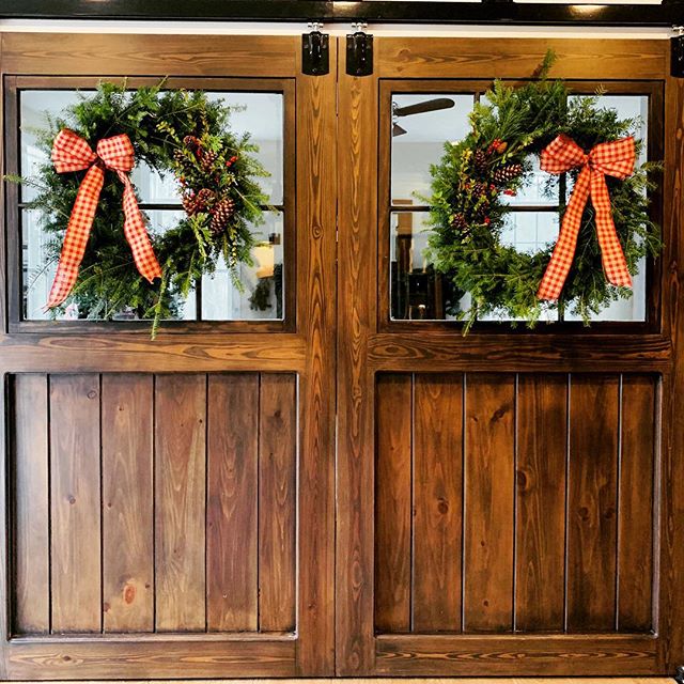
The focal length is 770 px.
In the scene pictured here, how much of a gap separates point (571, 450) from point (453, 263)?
77 cm

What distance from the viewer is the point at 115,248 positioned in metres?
2.47

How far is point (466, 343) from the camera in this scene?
8.53 ft

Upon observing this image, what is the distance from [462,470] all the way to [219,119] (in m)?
1.42

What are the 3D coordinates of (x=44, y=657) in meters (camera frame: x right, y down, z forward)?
(-1.00, 1.07, 2.61)

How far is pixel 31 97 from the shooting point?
2.55 m

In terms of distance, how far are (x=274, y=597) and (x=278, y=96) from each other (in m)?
1.70

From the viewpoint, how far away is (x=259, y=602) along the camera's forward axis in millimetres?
2650

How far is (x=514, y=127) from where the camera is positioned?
245cm

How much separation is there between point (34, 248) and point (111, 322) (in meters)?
0.36

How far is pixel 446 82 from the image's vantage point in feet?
8.45

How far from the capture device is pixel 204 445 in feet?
8.63

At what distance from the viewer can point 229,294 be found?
2.62 metres

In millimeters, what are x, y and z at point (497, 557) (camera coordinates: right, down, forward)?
(536, 742, 2668)

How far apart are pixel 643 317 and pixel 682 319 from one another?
123 mm

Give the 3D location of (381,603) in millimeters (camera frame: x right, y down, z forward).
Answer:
(134, 899, 2664)

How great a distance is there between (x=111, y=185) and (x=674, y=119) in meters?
1.87

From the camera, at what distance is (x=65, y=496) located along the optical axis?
103 inches
